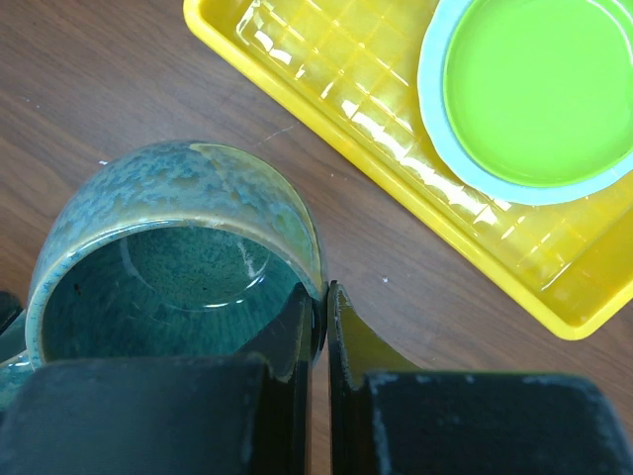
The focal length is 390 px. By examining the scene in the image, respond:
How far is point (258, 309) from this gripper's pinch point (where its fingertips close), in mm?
42

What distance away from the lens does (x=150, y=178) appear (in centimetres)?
11.6

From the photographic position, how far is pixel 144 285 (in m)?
0.168

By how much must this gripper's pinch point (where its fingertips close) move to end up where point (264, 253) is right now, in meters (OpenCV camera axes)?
(-0.025, -0.013, 0.026)

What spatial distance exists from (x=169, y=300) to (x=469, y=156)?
0.223 meters

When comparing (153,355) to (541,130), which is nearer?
(153,355)

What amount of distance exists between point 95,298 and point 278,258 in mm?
73

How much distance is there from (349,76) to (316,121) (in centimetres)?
7.4

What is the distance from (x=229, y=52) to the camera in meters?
0.258

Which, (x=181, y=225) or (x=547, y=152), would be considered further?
(x=547, y=152)

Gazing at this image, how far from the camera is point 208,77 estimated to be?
32.3 cm

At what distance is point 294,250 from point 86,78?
0.322 meters

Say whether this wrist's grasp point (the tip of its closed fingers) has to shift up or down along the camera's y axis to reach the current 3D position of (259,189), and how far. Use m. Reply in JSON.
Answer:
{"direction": "up", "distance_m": 0.035}

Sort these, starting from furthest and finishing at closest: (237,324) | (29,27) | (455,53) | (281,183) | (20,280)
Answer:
(20,280) > (29,27) > (455,53) > (237,324) > (281,183)

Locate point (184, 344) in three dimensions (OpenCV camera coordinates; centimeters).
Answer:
(-6.1, 4.4, 17.0)

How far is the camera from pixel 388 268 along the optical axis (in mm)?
351

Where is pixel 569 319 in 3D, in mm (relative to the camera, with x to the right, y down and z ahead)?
(185, 57, 292)

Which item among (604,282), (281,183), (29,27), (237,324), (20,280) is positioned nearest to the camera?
(281,183)

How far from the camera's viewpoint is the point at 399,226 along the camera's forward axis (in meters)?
0.341

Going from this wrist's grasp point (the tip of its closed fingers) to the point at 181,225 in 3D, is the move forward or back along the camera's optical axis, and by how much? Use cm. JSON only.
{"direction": "back", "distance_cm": 4.2}

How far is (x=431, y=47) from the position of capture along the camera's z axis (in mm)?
267

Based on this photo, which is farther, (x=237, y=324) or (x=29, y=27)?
(x=29, y=27)

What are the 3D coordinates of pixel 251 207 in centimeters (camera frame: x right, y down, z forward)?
(-2.2, -1.1, 11.8)

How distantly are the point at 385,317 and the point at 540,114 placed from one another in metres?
0.208

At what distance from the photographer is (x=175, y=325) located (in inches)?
6.78

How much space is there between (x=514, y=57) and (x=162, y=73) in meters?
0.275

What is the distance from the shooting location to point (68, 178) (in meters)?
0.355
